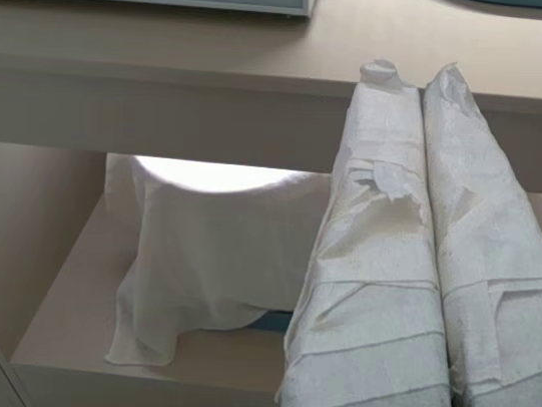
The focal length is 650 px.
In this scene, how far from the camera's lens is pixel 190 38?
50.7cm

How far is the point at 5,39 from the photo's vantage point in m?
0.52

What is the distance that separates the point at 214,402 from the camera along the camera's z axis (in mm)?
882

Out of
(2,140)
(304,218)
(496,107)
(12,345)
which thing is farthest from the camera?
(12,345)

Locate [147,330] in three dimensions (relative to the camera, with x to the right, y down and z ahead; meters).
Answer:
(-0.153, 0.159, 0.877)

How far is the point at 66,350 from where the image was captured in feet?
2.98

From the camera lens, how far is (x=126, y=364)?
0.88m

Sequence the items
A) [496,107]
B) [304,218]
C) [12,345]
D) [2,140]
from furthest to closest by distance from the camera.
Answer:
[12,345] > [304,218] > [2,140] > [496,107]

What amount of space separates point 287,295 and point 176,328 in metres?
0.17

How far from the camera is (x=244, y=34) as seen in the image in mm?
508

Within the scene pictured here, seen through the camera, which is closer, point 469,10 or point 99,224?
point 469,10

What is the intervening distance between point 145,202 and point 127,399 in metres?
0.29

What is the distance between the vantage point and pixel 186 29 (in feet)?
1.69

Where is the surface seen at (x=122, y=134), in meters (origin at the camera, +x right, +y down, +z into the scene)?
(-0.120, -0.058, 0.551)

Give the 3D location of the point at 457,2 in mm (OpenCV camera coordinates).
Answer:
(160, -174, 533)

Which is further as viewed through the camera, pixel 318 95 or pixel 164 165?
pixel 164 165

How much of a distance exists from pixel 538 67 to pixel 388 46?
0.12m

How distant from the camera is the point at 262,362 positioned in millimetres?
867

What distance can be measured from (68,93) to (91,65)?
0.04 metres

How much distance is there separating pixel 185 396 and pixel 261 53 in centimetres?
54.1

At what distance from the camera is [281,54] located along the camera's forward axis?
0.49 metres

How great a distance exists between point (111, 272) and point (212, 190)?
0.994 ft

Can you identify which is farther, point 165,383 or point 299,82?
point 165,383
